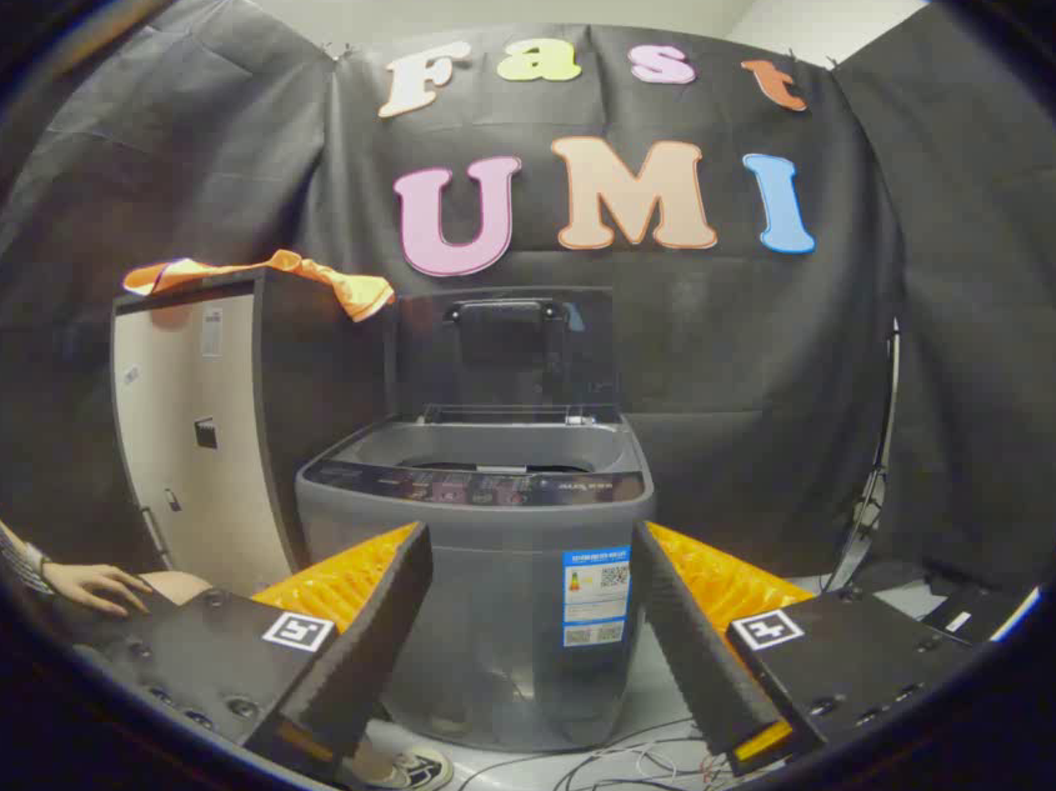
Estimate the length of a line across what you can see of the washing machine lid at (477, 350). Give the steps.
Real size ≈ 34.9 cm
Edges: (394, 352), (612, 349)
Size in pixels = √((612 - 394)² + (352 - 349)²) = 218 px
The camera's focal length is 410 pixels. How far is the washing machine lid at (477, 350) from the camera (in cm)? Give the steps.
Distance = focal length × real size / size in pixels = 410 × 34.9 / 218 = 65.6 cm
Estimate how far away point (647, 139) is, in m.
0.755
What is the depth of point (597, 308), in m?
0.606
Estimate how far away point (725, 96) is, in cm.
73.2
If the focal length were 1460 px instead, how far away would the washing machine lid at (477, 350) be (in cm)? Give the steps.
Distance = focal length × real size / size in pixels = 1460 × 34.9 / 218 = 233.7 cm
